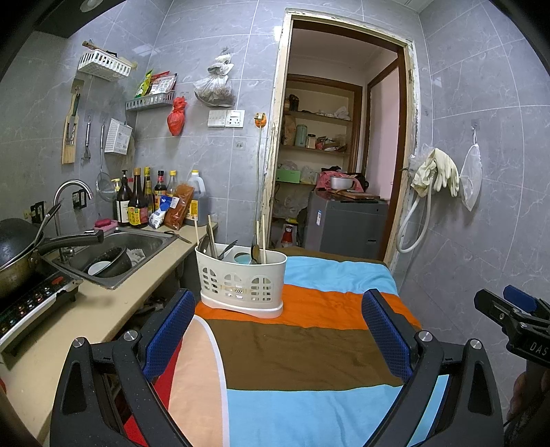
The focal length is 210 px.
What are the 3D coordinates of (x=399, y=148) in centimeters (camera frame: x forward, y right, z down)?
(96.2, 68.7, -46.7)

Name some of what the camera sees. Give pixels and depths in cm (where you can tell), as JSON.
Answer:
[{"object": "striped cloth", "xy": [309, 344], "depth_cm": 34.3}, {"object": "sink", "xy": [113, 254]}, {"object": "pan", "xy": [20, 248]}, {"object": "white utensil holder", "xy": [240, 279], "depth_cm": 38.6}]

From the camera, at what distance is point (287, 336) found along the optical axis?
0.360m

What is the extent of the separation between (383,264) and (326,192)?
3.620ft

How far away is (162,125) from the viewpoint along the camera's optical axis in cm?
86.1

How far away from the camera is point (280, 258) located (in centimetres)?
41.7

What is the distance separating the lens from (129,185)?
798mm

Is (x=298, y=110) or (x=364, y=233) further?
(x=298, y=110)

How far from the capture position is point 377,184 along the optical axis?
5.355ft

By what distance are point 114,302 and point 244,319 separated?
0.995 feet

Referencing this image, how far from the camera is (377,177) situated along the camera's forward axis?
1.631 meters

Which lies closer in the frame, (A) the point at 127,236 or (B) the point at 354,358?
(B) the point at 354,358

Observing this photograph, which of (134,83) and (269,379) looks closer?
(269,379)

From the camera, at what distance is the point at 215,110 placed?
2.745ft

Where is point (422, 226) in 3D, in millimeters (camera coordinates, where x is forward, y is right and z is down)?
(922, 770, -32)

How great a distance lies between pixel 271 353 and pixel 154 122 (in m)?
1.129

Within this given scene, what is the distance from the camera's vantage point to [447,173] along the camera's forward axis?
636 mm

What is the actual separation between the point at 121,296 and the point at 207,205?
0.619m
